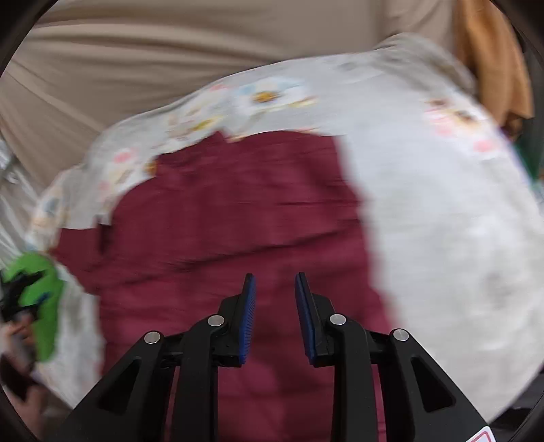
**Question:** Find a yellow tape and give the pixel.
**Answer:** not found

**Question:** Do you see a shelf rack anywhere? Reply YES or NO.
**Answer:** NO

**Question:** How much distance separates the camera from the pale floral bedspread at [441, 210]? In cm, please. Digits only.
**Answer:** 24.2

